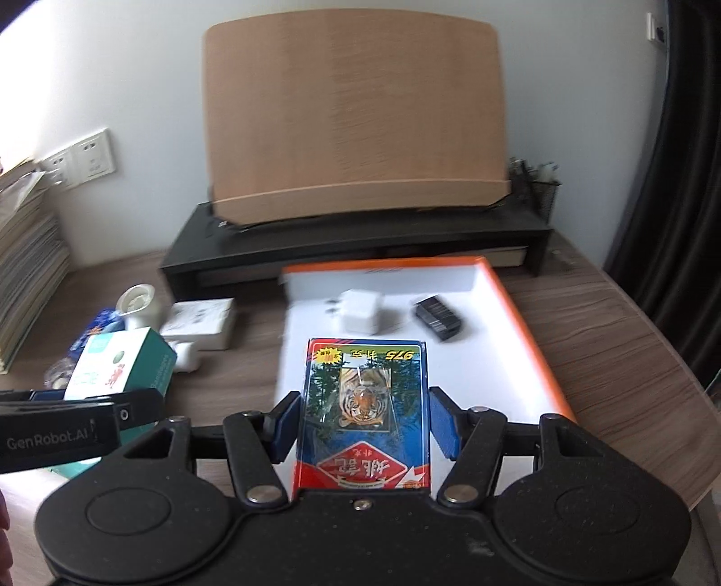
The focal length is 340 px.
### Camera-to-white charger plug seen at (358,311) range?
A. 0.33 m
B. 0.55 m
A

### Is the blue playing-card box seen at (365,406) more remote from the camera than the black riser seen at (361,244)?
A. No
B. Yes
A

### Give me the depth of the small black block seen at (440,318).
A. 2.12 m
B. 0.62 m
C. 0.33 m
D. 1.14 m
C

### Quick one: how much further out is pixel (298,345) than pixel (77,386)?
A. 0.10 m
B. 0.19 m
B

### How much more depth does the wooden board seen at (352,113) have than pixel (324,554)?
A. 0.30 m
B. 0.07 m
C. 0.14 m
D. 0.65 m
A

